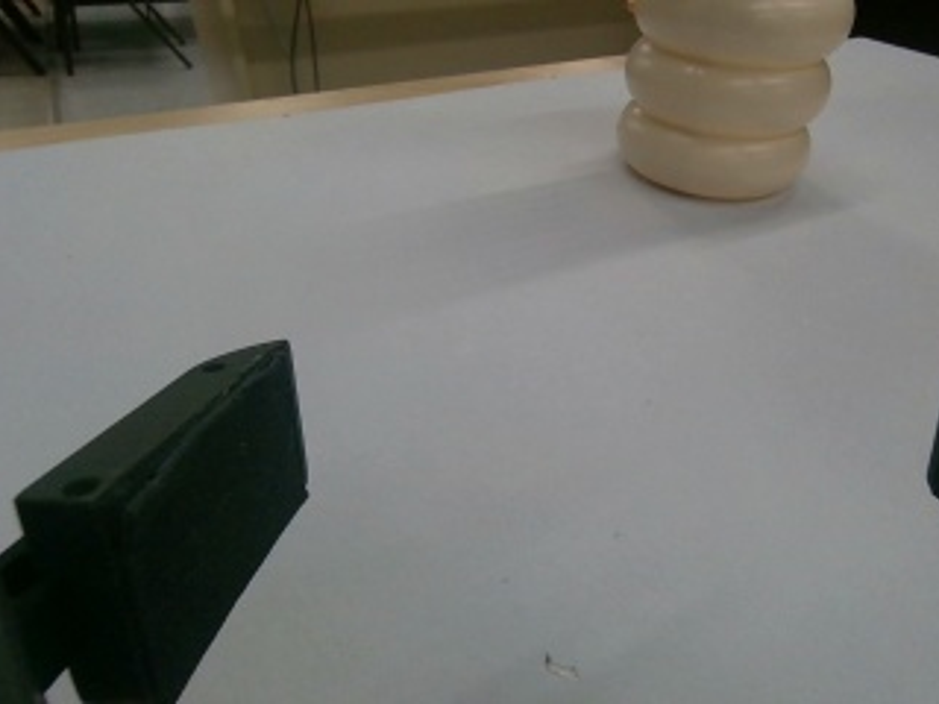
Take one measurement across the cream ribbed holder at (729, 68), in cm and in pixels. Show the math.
Physical size ~ 9.2 cm
Opposite edges: (632, 99), (823, 99)
Apparent size = 823 - 632 = 191 px
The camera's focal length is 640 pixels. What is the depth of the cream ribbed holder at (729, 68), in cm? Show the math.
Distance from the camera = focal length * physical size / apparent size = 640 * 9.2 / 191 = 30.8 cm
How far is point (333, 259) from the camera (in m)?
0.269
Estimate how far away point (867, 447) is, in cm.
19.9
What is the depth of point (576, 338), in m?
0.234
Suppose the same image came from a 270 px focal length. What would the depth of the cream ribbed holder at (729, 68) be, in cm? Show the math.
Distance from the camera = focal length * physical size / apparent size = 270 * 9.2 / 191 = 13.0 cm
